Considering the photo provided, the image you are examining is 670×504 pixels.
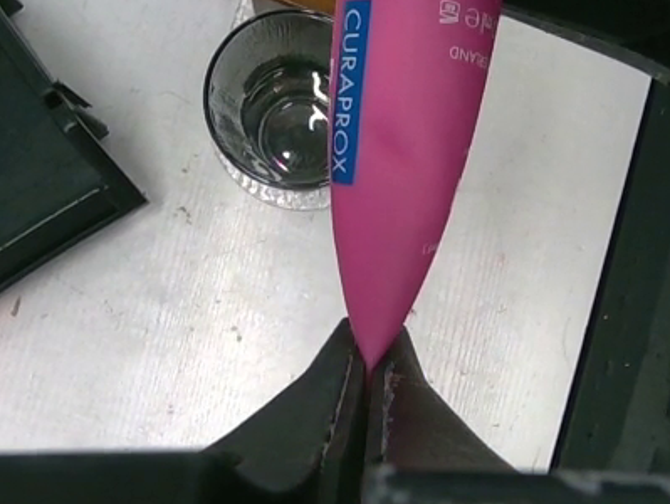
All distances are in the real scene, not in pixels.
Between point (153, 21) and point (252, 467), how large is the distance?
39.4cm

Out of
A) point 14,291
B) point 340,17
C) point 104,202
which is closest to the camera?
point 340,17

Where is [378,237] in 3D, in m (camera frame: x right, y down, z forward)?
(0.008, -0.002, 0.116)

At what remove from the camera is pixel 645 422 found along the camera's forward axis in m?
0.420

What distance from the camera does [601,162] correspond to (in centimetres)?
42.3

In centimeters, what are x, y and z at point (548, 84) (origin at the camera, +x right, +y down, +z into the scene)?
(14.0, -10.9, 42.2)

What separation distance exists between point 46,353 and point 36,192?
96 millimetres

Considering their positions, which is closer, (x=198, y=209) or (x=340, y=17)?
(x=340, y=17)

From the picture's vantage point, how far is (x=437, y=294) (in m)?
0.418

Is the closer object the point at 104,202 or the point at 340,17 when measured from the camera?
the point at 340,17

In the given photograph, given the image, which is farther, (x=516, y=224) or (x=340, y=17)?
(x=516, y=224)

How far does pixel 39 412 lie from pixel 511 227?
1.021 ft

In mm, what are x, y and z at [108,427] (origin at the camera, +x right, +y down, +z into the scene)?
(-136, 106, 410)

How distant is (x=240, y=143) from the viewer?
1.089 feet

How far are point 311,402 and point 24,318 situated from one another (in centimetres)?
36.3

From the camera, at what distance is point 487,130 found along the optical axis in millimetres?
420

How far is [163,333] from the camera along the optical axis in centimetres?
41.2

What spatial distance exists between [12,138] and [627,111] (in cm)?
38.6

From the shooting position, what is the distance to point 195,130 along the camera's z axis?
0.415m

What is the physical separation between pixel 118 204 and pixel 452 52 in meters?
0.301

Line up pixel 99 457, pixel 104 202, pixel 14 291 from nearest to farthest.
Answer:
pixel 99 457
pixel 104 202
pixel 14 291

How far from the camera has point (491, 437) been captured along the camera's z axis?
0.418 m

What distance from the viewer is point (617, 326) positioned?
0.421 m
